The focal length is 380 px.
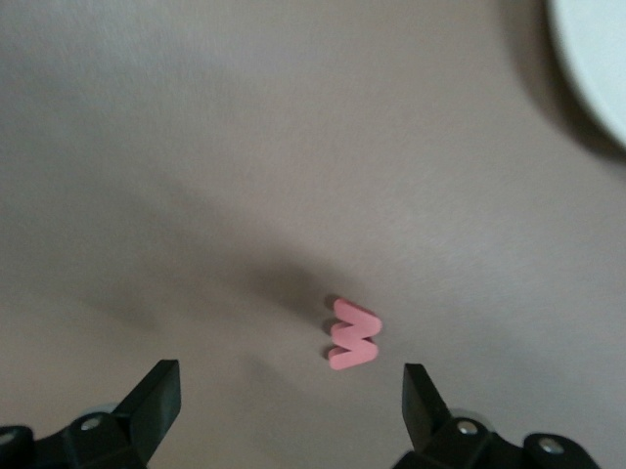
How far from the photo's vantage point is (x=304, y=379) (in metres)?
0.20

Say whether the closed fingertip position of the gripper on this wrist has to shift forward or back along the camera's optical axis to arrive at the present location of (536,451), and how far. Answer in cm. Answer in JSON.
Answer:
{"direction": "back", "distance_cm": 7.1}

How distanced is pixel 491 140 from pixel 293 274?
11.8cm

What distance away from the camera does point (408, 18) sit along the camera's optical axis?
174mm

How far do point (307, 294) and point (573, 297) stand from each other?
144 millimetres

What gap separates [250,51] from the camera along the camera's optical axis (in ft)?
0.56

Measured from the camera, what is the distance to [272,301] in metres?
0.19

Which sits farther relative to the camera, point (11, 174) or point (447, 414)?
point (11, 174)

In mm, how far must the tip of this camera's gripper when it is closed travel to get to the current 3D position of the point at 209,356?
55

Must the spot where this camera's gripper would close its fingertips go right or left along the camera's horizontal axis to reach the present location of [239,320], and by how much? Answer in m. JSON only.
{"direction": "left", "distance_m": 0.029}

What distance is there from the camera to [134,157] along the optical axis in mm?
177

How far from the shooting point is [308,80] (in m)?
0.18

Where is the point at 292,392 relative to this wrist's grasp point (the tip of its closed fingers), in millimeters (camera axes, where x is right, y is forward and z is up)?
(-2, 38, -20)

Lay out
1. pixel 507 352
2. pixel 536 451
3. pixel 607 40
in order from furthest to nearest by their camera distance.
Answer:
pixel 507 352 > pixel 607 40 > pixel 536 451

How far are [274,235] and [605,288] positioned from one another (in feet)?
0.59

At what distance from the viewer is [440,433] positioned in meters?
0.10

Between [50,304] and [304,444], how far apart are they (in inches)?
5.94

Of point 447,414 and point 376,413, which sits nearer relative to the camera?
point 447,414

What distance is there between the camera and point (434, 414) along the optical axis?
0.374ft

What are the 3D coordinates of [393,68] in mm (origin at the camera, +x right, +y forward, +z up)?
(36, 177, 80)

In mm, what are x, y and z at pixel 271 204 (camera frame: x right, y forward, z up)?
(-22, 184, 16)

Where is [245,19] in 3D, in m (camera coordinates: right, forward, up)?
(-0.032, 0.169, 0.099)

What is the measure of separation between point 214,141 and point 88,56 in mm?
66

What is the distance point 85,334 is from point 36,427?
0.06 metres

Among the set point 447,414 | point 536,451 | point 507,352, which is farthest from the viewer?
point 507,352

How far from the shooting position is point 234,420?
0.20 metres
